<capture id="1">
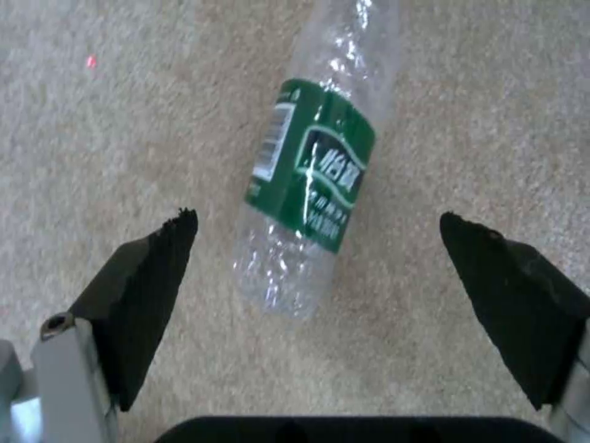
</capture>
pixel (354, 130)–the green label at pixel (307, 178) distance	3 cm
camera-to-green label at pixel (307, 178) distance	15 cm
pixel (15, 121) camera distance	22 cm
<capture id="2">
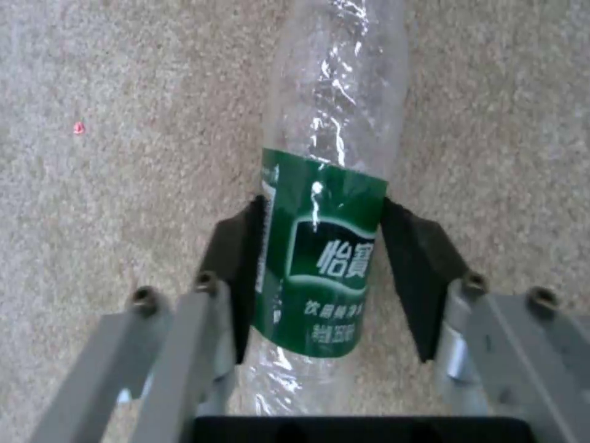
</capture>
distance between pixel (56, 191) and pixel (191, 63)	13 cm
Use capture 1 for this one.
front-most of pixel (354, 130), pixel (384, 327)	pixel (354, 130)
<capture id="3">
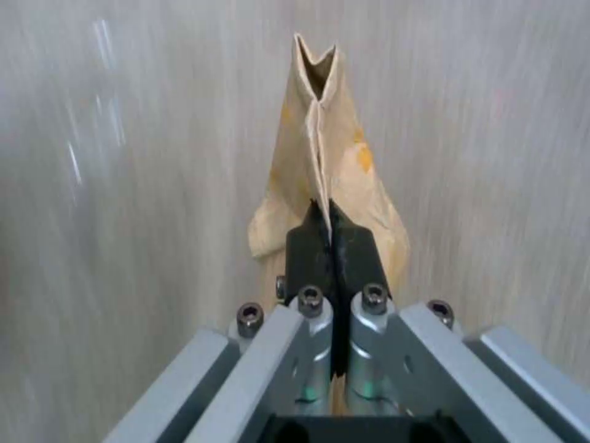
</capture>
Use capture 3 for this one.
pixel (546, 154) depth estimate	28 cm
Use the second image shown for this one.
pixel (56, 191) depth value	21 cm
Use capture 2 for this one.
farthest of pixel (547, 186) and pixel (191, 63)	pixel (191, 63)
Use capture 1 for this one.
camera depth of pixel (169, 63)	21 cm
